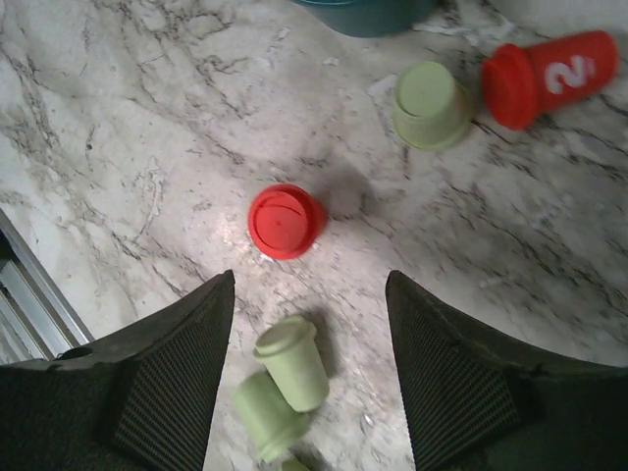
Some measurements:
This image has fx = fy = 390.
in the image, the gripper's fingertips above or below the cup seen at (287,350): above
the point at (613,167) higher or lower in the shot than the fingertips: higher
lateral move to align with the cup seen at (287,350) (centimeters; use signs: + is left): 0.9
